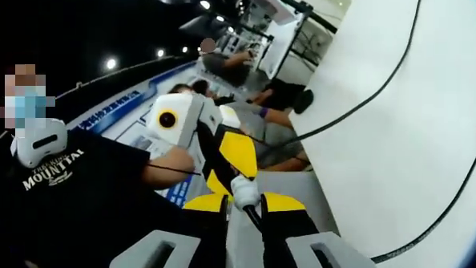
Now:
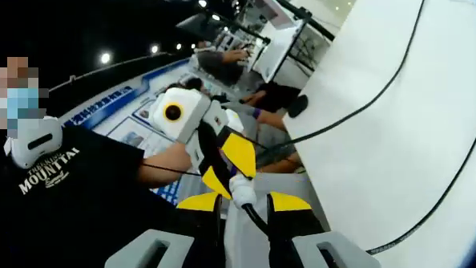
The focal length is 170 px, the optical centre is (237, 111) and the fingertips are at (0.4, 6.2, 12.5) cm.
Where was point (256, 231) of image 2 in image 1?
[256, 233]
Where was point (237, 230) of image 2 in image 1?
[239, 232]
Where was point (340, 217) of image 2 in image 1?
[349, 217]
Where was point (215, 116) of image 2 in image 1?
[210, 115]
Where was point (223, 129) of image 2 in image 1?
[219, 128]
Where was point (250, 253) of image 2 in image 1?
[252, 255]
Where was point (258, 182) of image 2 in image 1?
[262, 182]
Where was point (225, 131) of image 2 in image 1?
[221, 130]
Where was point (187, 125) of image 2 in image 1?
[184, 130]
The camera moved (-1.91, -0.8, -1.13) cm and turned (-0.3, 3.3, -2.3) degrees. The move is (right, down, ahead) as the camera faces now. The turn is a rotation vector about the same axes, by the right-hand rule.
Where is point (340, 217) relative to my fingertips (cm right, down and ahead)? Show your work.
In image 1: (349, 217)
Lens distortion: too large to triangulate
Depth ≈ 21.6 cm
Right of the camera ≈ 18.4 cm
Down from the camera ≈ 18.7 cm
Offset = (right, down, depth) - fingertips = (18.4, 18.7, 21.6) - (0.4, 6.2, 12.5) = (18.0, 12.5, 9.1) cm
Would the fingertips close on that exact spot? no
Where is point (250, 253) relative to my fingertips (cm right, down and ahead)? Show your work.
In image 1: (252, 255)
Lens distortion: significant, but it mostly cancels in the depth
Corrected for the turn = (252, 255) rotated by (0.3, -3.3, 2.3) degrees = (236, 253)
Disparity in x = 236 - 250 = -14 px
Pixels from centre = 236 - 237 = -1 px
Depth = (focal length × move right - pixels from centre × move ahead) / disparity = (170 × (-1.91) - (-1) × (-1.13)) / (-14) = (-324.7 - 1.13) / (-14) = -325.83 / (-14) = 23.3 cm
Right of the camera ≈ 2.4 cm
Down from the camera ≈ 26.2 cm
Offset = (right, down, depth) - fingertips = (2.4, 26.2, 23.3) - (0.4, 6.2, 12.5) = (2.0, 20.0, 10.8) cm
Would the fingertips close on that exact spot? no
